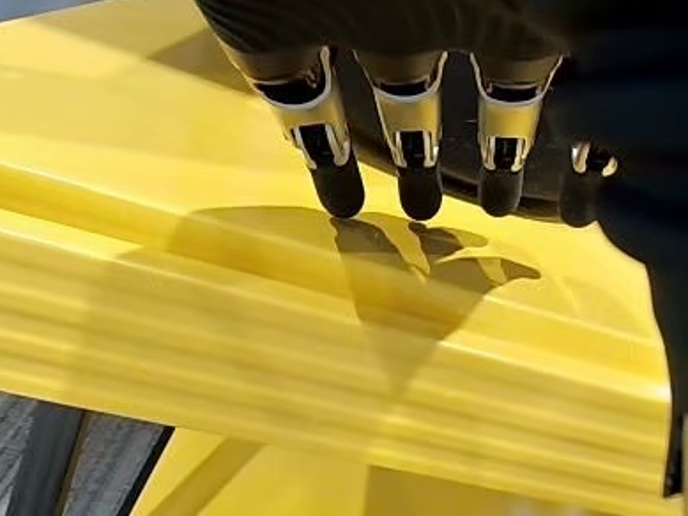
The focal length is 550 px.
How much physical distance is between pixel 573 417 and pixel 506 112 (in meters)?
0.08

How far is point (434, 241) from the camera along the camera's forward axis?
16.7 cm

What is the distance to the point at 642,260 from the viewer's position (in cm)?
5.8

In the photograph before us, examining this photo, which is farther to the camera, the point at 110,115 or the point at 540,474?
the point at 110,115

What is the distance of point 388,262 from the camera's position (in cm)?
14.1

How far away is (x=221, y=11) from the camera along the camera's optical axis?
9.9 centimetres

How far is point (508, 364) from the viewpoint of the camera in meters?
0.12

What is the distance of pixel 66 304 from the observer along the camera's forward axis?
133 millimetres

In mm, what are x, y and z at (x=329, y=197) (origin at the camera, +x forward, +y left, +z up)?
(155, 3, 16)

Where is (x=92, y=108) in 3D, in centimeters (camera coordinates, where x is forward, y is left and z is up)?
(18.3, 6.9, 4.1)

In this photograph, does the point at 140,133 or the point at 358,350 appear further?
the point at 140,133

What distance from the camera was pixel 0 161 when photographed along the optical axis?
13.8 centimetres

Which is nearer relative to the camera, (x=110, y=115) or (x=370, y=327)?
(x=370, y=327)

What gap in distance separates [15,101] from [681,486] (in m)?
0.18

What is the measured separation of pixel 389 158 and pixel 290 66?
0.402ft

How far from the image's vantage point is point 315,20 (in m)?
0.09

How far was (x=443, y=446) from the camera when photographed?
0.436ft

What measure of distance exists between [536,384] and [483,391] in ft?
0.04

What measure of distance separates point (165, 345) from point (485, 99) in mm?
97

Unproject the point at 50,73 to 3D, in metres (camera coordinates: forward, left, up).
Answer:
(0.202, 0.088, 0.055)
